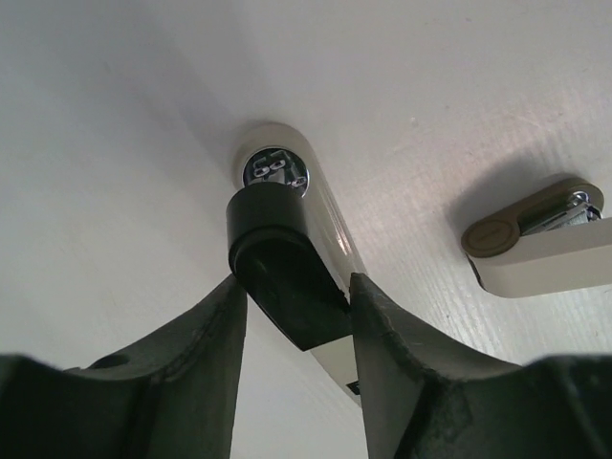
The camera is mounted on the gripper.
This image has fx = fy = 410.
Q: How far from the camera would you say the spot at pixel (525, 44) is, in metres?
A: 0.161 m
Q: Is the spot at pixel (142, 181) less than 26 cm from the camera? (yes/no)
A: yes
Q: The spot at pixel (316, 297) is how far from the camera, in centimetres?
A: 13.8 cm
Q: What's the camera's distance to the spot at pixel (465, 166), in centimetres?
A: 18.5 cm
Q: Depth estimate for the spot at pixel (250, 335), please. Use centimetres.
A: 23.0 cm
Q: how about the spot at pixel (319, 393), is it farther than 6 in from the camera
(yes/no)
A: yes
